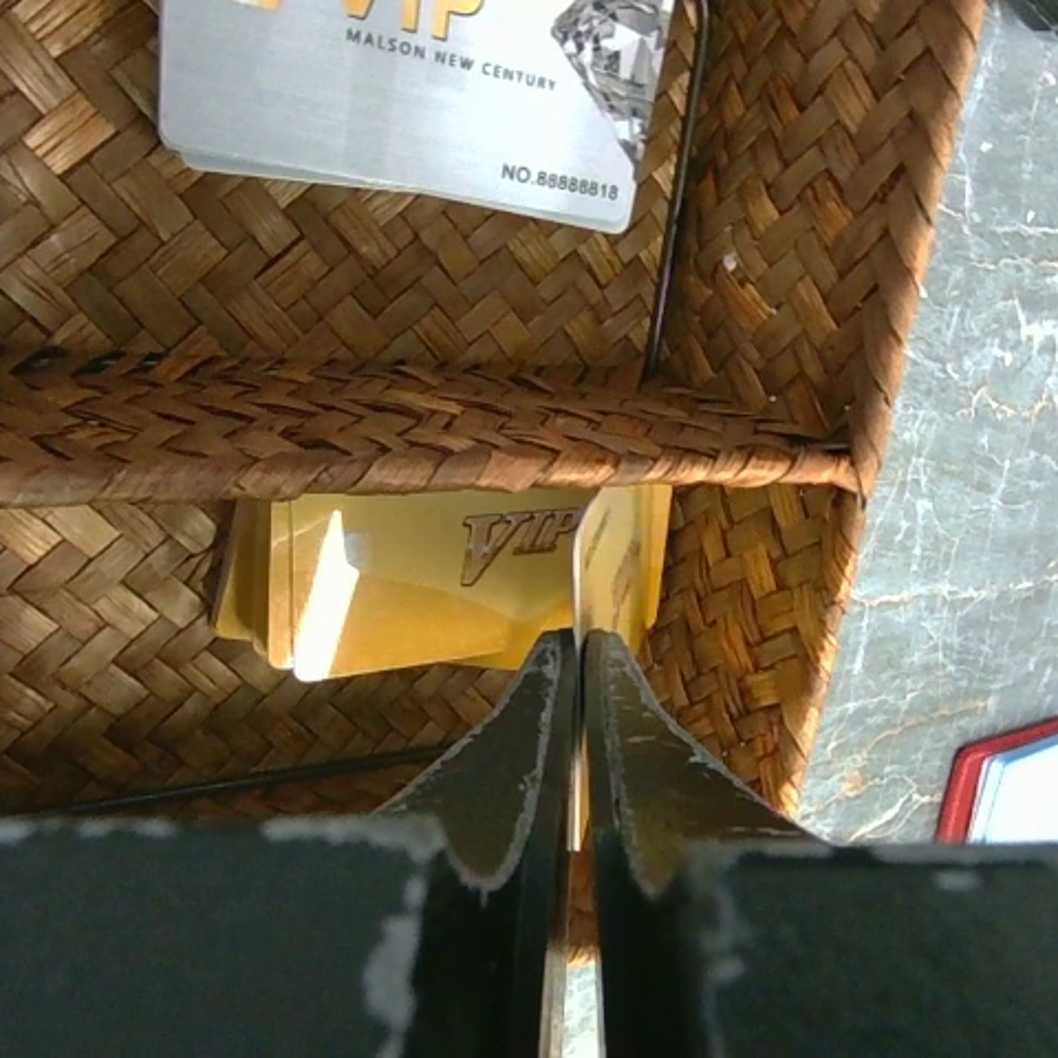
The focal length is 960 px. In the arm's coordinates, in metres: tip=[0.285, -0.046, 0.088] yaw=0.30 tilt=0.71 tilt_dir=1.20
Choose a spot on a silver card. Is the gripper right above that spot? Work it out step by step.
Silver card: at (404, 98)
Spot straight below the gripper: (460, 548)
Error right in the picture ≈ -0.007 m
Error up in the picture ≈ 0.084 m
Picture right, in the arm's axes = (cos(yaw), sin(yaw)) = (cos(0.30), sin(0.30)) = (0.955, 0.296)
Picture up, in the arm's axes = (-sin(yaw), cos(yaw)) = (-0.296, 0.955)
Move = error right × picture right + error up × picture up = -0.007 × (0.955, 0.296) + 0.084 × (-0.296, 0.955) = (-0.032, 0.078) m
New position = tip + move = (0.285, -0.046) + (-0.032, 0.078) = (0.253, 0.032) m
Distance to move = √((-0.032)² + 0.078²) = 0.084 m
Lined up (within 0.02 m)? 0.084 ≥ 0.02, so no
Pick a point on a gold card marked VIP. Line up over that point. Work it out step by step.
Gold card marked VIP: at (391, 585)
Spot straight below the gripper: (460, 548)
Error right in the picture ≈ -0.014 m
Error up in the picture ≈ -0.005 m
Picture right, in the arm's axes = (cos(yaw), sin(yaw)) = (cos(0.30), sin(0.30)) = (0.955, 0.296)
Picture up, in the arm's axes = (-sin(yaw), cos(yaw)) = (-0.296, 0.955)
Move = error right × picture right + error up × picture up = -0.014 × (0.955, 0.296) + (-0.005) × (-0.296, 0.955) = (-0.012, -0.009) m
New position = tip + move = (0.285, -0.046) + (-0.012, -0.009) = (0.273, -0.055) m
Distance to move = √((-0.012)² + (-0.009)²) = 0.015 m
Lined up before moving (within 0.02 m)? 0.015 < 0.02, so yes
